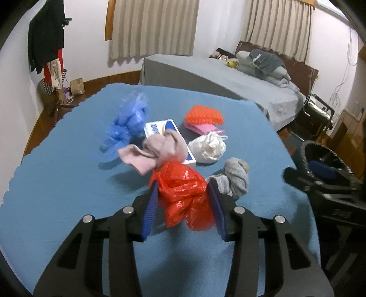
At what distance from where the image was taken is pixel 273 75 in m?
1.297

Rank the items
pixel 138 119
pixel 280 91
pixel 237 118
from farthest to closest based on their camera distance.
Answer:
pixel 280 91 → pixel 237 118 → pixel 138 119

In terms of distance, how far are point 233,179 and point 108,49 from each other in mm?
2432

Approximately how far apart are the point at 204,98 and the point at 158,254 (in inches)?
16.28

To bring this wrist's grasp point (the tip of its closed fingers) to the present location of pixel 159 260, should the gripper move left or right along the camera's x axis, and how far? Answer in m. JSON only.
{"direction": "left", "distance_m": 0.024}

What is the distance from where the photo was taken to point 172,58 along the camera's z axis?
1367 mm

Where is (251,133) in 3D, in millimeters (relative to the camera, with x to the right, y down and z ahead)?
(161, -40, 304)

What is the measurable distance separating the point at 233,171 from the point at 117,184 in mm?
150

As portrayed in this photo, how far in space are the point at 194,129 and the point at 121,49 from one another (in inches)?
89.65

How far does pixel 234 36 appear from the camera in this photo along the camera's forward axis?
2.260 metres

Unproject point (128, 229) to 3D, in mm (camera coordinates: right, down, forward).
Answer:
(-30, 42, 61)

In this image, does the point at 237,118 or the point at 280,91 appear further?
the point at 280,91

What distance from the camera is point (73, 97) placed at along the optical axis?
1.535 meters

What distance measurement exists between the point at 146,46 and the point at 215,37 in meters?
1.691

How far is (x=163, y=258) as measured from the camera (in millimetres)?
111

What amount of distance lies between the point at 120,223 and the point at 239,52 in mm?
2229

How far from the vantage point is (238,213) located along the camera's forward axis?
0.235 feet

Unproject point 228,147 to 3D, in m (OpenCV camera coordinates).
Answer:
(0.084, -0.005, 0.255)

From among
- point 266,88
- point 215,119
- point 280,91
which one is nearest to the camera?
point 215,119

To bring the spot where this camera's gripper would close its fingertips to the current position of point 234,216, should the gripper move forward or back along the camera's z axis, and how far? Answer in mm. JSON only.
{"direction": "back", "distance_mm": 59}

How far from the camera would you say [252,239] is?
0.051m

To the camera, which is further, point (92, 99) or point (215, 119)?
point (92, 99)

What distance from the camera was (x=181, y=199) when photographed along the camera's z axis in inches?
4.45

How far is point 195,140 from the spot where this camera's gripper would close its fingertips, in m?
0.087

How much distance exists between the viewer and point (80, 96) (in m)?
1.594

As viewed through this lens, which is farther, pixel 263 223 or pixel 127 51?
pixel 127 51

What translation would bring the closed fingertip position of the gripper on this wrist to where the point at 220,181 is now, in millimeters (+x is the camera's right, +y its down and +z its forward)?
(42, 1, 27)
